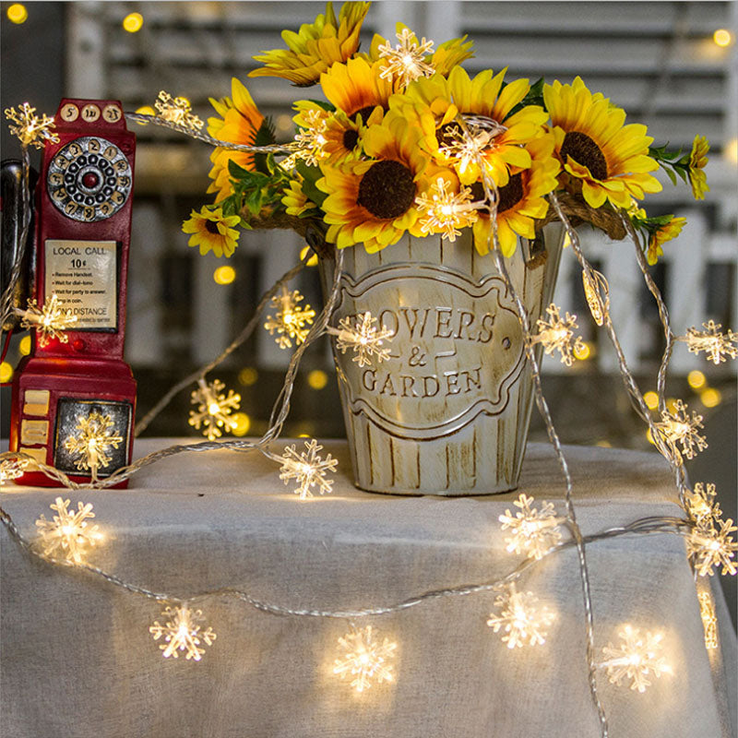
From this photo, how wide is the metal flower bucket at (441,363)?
5.1 inches

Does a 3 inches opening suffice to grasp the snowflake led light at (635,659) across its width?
yep

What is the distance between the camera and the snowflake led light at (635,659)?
27.9 inches

